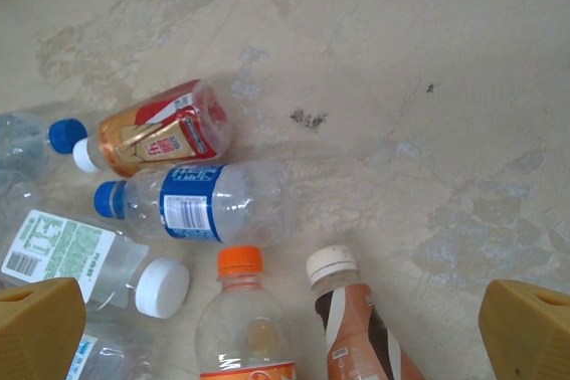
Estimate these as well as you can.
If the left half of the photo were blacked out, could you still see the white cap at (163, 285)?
no
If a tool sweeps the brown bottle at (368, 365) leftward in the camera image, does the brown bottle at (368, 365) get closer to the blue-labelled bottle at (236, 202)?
yes
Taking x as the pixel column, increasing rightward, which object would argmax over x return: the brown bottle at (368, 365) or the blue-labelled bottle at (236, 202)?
the brown bottle
